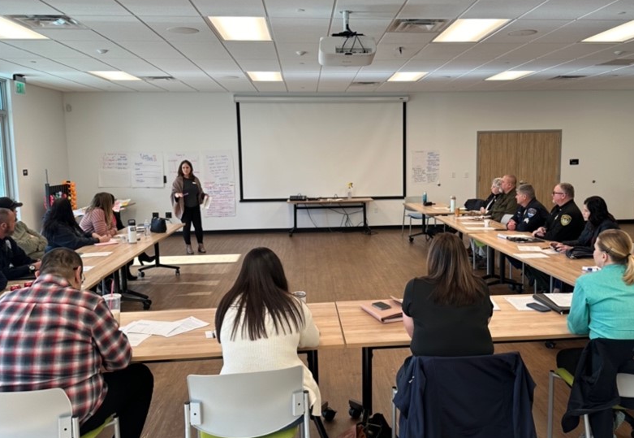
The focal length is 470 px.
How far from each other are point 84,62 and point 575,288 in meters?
6.29

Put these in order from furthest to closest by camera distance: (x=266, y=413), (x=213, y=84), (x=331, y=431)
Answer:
(x=213, y=84)
(x=331, y=431)
(x=266, y=413)

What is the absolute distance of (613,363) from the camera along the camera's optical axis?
6.85 ft

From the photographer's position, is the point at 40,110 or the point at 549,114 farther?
the point at 549,114

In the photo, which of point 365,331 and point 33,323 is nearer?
point 33,323

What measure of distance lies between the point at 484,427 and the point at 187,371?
2408mm

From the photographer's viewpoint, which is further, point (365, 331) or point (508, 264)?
point (508, 264)

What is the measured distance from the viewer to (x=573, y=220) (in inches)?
187

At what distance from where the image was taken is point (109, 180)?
31.1 feet

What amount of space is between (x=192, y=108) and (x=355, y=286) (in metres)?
5.63

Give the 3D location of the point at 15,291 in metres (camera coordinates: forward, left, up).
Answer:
(1.94, 1.25, -0.30)

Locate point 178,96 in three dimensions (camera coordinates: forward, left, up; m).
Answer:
(9.40, 2.76, 2.45)

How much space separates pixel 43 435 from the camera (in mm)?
1752

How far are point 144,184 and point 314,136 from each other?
3.59 meters

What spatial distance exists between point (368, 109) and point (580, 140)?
4.58 meters

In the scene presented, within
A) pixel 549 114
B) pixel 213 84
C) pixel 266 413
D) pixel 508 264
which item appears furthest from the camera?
pixel 549 114

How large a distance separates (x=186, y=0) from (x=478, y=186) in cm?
782

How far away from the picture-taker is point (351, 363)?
11.9ft

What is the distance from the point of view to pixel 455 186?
1004cm

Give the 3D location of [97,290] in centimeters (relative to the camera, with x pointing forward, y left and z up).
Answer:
(505, 235, -77)

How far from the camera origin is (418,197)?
9.56 meters

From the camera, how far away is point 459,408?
1.84 meters

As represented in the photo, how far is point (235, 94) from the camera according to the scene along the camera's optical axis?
9439mm
